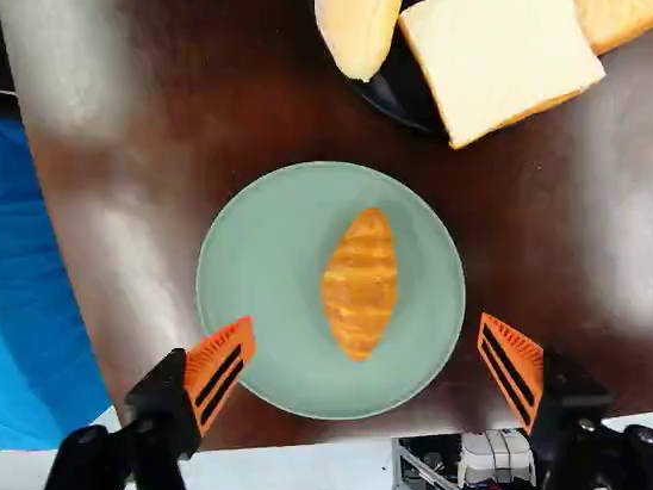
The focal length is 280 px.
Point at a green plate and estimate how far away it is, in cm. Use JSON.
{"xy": [269, 366], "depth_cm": 29.2}
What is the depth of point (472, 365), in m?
0.295
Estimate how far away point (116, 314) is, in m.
0.305
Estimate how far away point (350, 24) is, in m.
0.191
